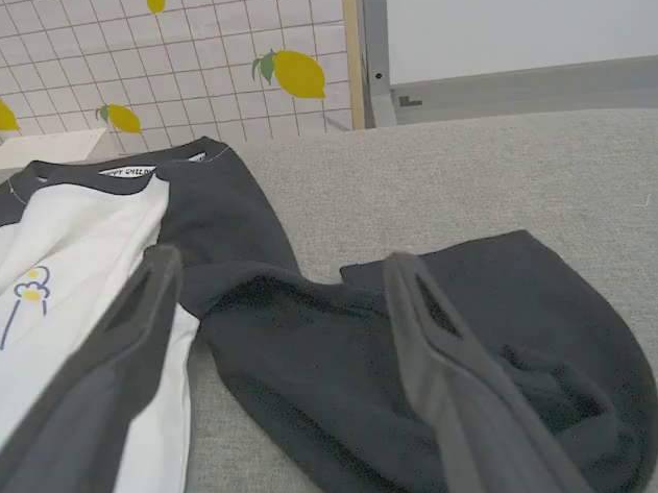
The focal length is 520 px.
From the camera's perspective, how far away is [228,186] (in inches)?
11.93

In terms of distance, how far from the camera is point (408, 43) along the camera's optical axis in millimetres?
927

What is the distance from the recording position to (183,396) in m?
0.210

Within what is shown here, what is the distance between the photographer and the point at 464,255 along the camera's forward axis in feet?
0.838

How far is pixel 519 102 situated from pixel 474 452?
3.363ft

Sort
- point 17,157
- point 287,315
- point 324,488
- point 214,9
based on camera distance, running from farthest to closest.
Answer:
point 17,157, point 214,9, point 287,315, point 324,488

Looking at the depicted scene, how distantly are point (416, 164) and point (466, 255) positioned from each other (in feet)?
0.331

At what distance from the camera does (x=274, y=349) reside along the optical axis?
0.220 meters

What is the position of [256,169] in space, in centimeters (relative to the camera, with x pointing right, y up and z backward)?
(-5.0, 5.3, -34.6)

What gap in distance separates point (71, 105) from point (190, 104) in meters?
0.216

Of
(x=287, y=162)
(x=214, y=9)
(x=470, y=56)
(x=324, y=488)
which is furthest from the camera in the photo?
(x=470, y=56)

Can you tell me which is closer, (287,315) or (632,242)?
(287,315)

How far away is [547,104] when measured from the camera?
1.005 metres

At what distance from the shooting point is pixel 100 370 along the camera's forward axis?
0.075 meters

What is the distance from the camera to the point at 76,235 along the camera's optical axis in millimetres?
288

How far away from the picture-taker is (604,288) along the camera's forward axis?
0.252 metres

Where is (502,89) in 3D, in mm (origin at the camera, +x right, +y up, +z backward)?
(317, 293, -984)

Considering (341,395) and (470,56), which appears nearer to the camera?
(341,395)

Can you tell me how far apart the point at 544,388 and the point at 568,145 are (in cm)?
20.0

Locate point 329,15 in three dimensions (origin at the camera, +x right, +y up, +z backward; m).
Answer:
(-0.001, 0.336, -0.733)

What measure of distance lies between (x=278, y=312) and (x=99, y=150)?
2.442 ft

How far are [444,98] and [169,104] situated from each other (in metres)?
0.515

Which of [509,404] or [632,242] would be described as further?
[632,242]
